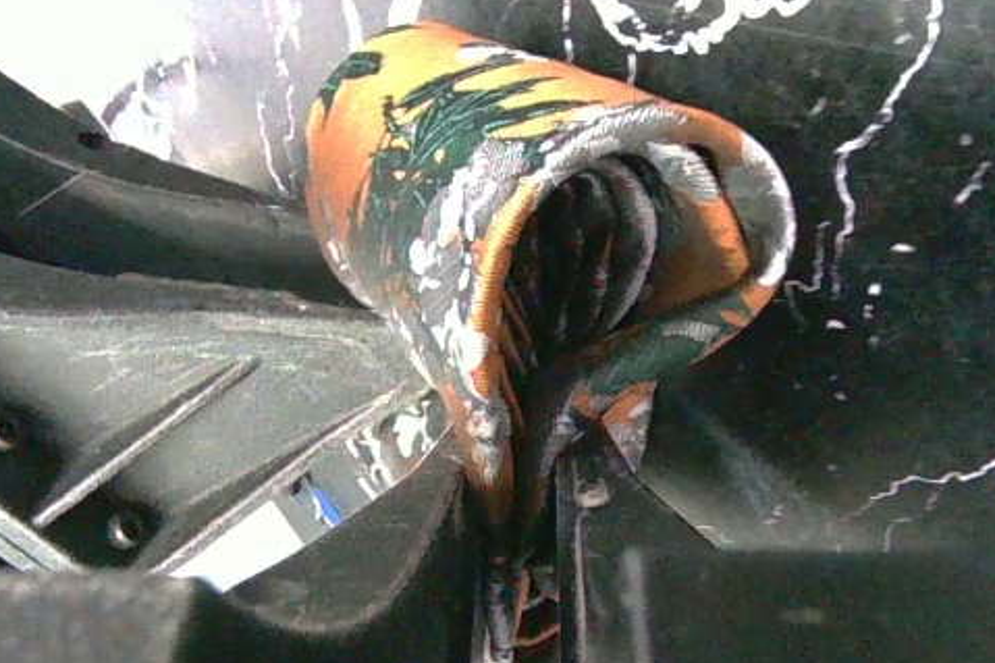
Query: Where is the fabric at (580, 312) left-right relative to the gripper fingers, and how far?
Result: Right 0.9 centimeters.
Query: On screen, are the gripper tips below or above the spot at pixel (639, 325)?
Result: Below.
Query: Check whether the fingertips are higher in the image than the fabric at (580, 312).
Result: No.
